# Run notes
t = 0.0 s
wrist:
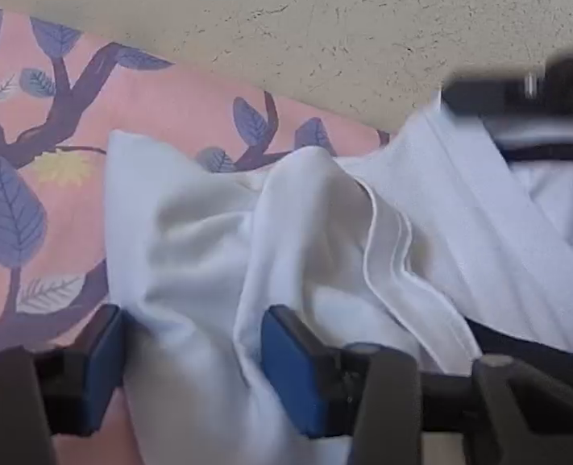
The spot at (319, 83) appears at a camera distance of 31.3 cm.
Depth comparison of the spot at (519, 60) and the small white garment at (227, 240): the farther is the spot at (519, 60).
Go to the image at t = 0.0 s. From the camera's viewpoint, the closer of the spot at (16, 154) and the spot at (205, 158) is the spot at (16, 154).
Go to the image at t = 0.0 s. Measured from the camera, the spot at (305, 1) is 28.3 cm away.
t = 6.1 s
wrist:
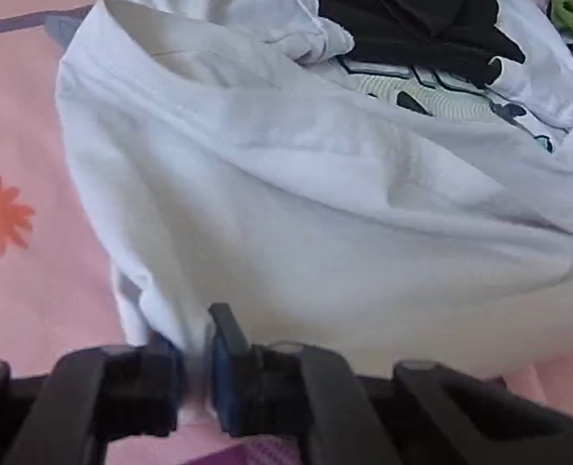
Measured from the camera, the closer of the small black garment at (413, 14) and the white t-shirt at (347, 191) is the white t-shirt.
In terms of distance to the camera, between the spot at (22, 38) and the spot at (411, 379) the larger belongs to the spot at (22, 38).
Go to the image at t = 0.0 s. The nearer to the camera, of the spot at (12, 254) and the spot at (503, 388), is the spot at (503, 388).
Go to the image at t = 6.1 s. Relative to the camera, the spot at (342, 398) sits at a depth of 8.7 cm.
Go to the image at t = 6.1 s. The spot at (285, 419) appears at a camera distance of 10.0 cm.
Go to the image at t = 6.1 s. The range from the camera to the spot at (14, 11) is 24.9 cm.
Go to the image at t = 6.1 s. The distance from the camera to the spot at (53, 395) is 8.1 cm.
